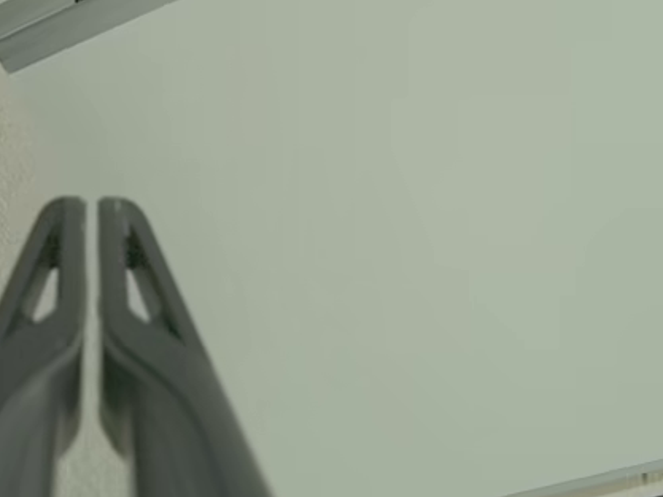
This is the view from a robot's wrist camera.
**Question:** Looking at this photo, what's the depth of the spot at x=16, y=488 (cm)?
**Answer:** ~6.3 cm

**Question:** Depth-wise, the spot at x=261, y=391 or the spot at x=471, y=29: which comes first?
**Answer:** the spot at x=471, y=29

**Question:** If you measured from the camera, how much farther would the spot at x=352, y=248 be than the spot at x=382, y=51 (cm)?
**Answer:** ~15.9 cm

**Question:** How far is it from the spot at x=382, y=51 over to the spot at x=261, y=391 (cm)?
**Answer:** ~51.9 cm

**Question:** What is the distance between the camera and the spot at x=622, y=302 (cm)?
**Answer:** ~112.4 cm

